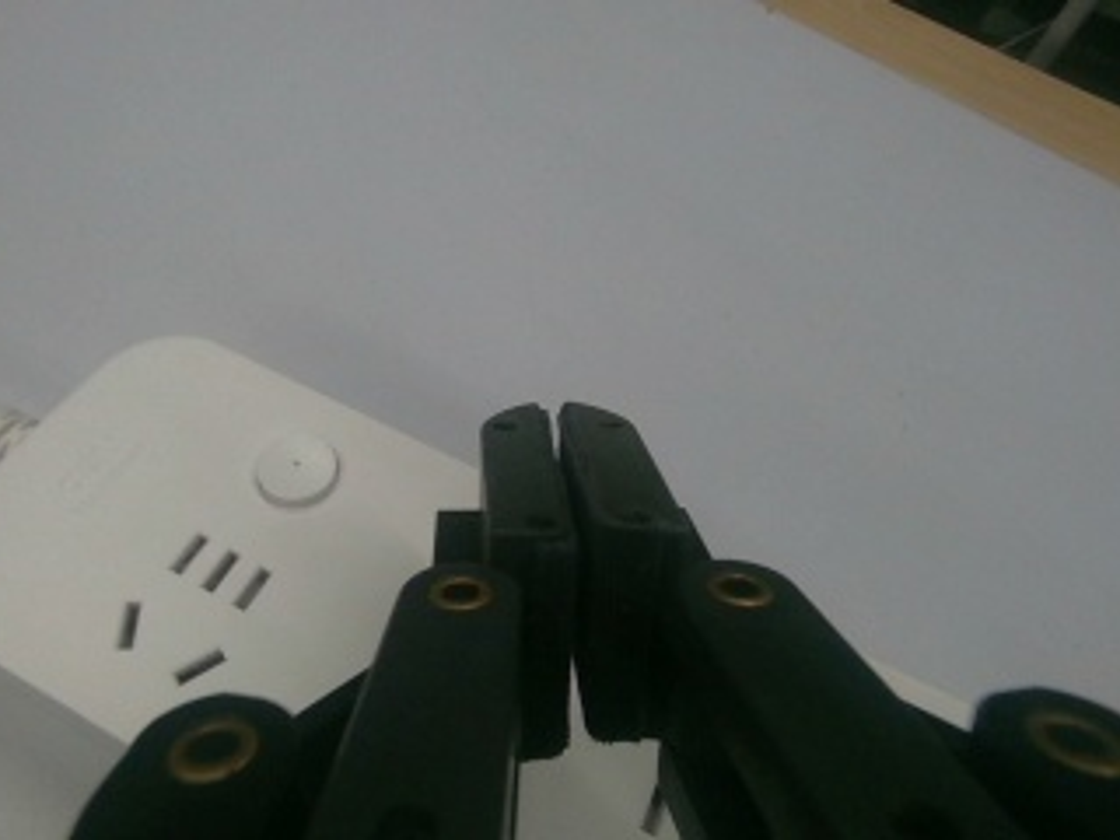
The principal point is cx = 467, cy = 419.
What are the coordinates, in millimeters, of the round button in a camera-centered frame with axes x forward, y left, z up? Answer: [134, 30, -10]
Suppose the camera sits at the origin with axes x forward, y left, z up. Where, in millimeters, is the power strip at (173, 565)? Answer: [125, 48, -24]
